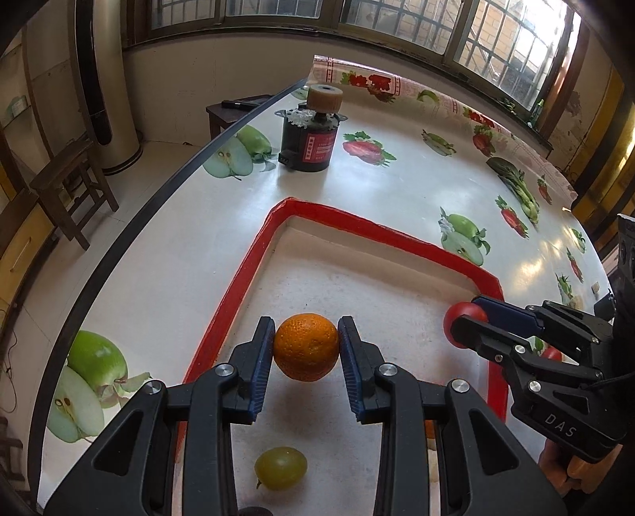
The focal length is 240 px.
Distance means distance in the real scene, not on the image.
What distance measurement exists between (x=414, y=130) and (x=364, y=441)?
0.48 metres

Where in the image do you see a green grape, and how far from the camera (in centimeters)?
[281,466], 8.9 centimeters

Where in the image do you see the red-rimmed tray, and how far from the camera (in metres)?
[238,286], 0.140 metres

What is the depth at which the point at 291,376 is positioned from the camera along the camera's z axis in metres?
0.11

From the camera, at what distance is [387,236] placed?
0.592 feet

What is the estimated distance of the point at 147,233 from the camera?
15.5cm

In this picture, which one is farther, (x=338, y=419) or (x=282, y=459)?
(x=338, y=419)

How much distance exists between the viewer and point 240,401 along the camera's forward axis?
6.8 centimetres

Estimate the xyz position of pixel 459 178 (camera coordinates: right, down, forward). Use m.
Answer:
(0.243, -0.128, 0.314)

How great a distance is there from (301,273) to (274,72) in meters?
1.32

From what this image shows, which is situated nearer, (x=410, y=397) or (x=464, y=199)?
(x=410, y=397)

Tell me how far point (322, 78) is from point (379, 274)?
37.0cm

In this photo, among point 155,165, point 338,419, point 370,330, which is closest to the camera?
point 338,419

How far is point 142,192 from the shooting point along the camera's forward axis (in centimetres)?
122.9

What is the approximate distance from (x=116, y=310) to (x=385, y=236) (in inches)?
8.00

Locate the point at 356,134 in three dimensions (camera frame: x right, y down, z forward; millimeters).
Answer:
(77, -189, 327)

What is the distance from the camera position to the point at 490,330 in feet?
0.35

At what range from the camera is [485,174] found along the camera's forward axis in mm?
356

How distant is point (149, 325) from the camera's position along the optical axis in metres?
0.14
